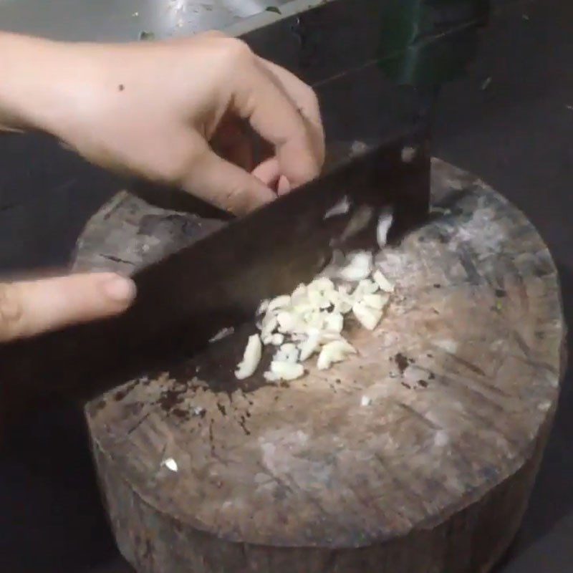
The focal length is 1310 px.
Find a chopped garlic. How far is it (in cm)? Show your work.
Position in the image: (250, 358)
Edge pixels: (241, 379), (258, 334)
Apparent span = √((258 − 241)² + (379 − 334)²) = 48 px
Real span ≈ 2.5 cm
Depth = focal length × real span ÷ apparent span = 1310 × 2.5 ÷ 48 = 68.2 cm
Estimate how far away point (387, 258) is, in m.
0.730
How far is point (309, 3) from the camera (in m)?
0.917
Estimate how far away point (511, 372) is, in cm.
66.3
